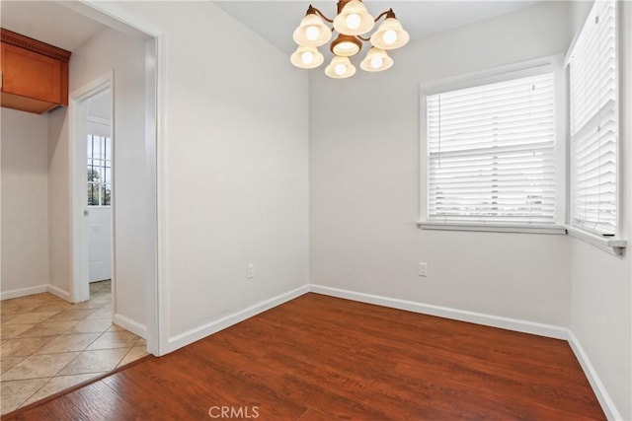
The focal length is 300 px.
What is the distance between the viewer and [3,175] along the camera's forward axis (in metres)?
3.28

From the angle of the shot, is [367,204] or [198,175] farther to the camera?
[367,204]

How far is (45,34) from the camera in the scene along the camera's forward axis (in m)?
2.84

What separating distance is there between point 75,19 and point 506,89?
3773 mm

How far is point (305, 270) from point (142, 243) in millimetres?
1828

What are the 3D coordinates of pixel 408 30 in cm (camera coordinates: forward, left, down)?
(276, -85, -167)

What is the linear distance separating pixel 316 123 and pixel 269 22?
116 centimetres

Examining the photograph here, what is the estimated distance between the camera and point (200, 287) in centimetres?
238

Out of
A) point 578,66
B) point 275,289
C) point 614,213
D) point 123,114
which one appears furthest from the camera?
point 275,289

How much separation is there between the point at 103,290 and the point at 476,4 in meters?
4.88

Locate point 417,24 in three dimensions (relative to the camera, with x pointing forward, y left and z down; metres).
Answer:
(2.67, -0.91, -1.67)

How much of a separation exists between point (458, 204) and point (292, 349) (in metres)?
1.91

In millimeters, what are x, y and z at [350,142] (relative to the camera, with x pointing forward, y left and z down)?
(3301, -377, -753)

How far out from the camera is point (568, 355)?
2.06 meters

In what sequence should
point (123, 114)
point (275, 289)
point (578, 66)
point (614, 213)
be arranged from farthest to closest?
point (275, 289), point (123, 114), point (578, 66), point (614, 213)

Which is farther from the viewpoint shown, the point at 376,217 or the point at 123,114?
the point at 376,217

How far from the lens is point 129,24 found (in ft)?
6.23

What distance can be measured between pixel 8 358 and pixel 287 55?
11.4 feet

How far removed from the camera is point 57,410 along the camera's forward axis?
1.52m

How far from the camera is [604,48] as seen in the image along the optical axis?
1562 millimetres

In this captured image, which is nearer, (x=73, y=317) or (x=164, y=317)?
(x=164, y=317)

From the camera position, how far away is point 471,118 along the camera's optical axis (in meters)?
2.68

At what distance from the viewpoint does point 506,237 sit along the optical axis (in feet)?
8.23
